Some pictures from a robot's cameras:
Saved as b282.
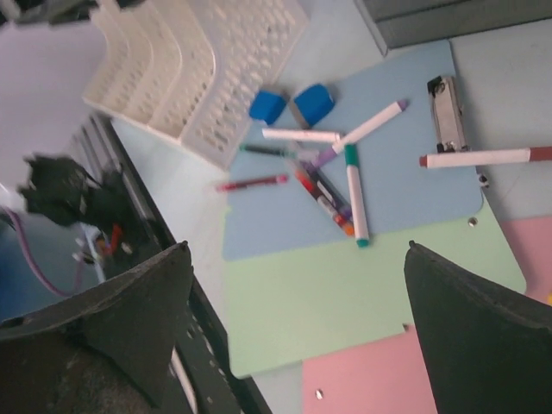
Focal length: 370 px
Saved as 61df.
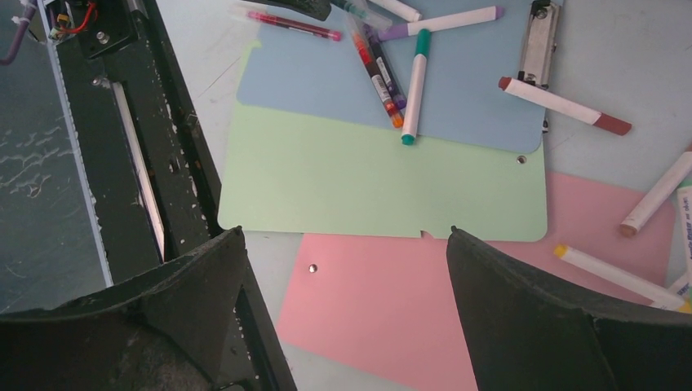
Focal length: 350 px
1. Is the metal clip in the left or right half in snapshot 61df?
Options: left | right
right
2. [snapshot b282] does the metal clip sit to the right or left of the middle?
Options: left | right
right
